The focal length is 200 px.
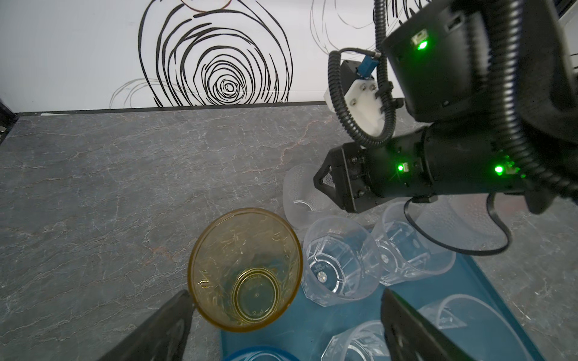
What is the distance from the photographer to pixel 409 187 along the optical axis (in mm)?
173

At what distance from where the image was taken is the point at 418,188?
16.8 cm

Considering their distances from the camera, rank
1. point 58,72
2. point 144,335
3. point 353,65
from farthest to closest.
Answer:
1. point 58,72
2. point 353,65
3. point 144,335

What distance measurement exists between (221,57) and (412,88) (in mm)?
415

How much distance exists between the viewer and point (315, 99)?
0.55m

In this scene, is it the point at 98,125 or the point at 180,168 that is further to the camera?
the point at 98,125

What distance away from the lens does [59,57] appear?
0.37m

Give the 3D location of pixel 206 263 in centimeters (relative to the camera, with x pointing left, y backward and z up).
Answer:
(6.3, -15.6, -5.8)

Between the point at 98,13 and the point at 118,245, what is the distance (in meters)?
0.36

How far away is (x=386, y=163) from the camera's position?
7.17 inches

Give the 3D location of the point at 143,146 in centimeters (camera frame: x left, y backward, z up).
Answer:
(26.6, -37.3, 6.5)

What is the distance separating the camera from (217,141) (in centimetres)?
40.1

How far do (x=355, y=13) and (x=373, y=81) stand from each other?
0.32m

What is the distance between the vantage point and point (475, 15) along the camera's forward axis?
0.331 feet

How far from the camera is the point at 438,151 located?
146 millimetres

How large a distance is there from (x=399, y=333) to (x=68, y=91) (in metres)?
0.62

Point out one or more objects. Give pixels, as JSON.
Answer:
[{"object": "amber glass", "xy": [245, 268]}]

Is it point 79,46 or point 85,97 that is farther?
point 85,97
